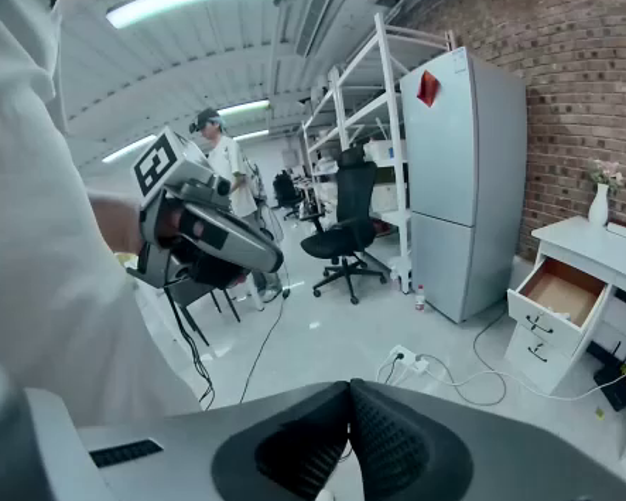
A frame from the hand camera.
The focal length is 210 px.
Of the point at x=175, y=341 and the point at x=182, y=232, which is a longer way from the camera?
the point at x=175, y=341
Work out how far the point at x=523, y=299 is from the camera's viewpoint. (Unit: feet)
1.8 ft
Check the photo: how much farther is the point at x=341, y=319 than the point at x=218, y=385? (Unit: feet)
1.2 ft
What's the distance from my viewpoint to the point at x=517, y=385? (Unit: feet)
2.2 ft
